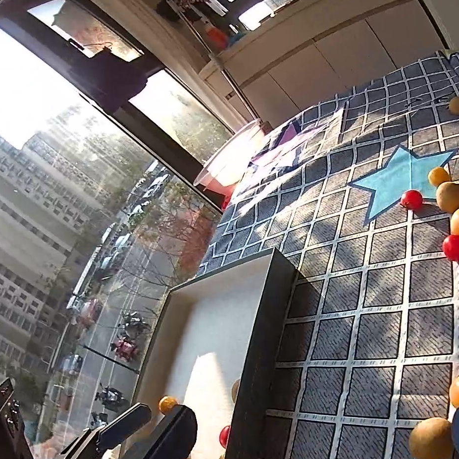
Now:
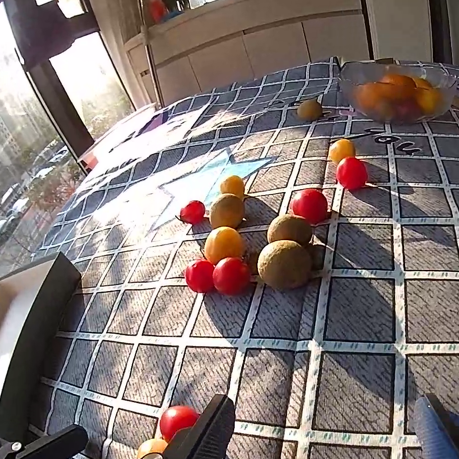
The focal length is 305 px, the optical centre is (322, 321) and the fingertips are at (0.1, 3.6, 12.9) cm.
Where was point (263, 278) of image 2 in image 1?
out of view
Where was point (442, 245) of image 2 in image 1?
out of view
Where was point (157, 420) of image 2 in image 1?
[451, 364]
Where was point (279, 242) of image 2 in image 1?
out of view
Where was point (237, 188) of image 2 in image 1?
[445, 178]
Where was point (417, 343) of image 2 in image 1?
out of view
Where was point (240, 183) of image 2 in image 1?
[445, 173]
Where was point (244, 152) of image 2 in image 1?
[421, 147]
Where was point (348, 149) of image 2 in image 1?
out of view
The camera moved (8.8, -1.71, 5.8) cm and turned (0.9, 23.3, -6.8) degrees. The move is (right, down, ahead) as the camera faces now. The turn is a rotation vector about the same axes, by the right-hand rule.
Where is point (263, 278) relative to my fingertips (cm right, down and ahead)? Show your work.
Same point in image 1: out of view, so can't triangulate
Depth by eye ≈ 15.6 cm
Right of the camera = (x - centre x) · depth / focal length = (263 - 322) · 15.6 / 305 = -3.0 cm
Down from the camera = (y - centre y) · depth / focal length = (278 - 321) · 15.6 / 305 = -2.2 cm
Offset = (right, down, depth) - fingertips = (-3.0, -2.2, 15.6) - (0.1, 3.6, 12.9) = (-3.1, -5.8, 2.7) cm
Between the fingers? no
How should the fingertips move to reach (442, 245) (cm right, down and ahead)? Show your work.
Same point in image 1: out of view, so can't triangulate
Depth by eye ≈ 16.6 cm
Right of the camera ≈ 7.1 cm
Down from the camera ≈ -4.5 cm
Offset = (right, down, depth) - fingertips = (7.1, -4.5, 16.6) - (0.1, 3.6, 12.9) = (7.0, -8.1, 3.7) cm
Between the fingers? no
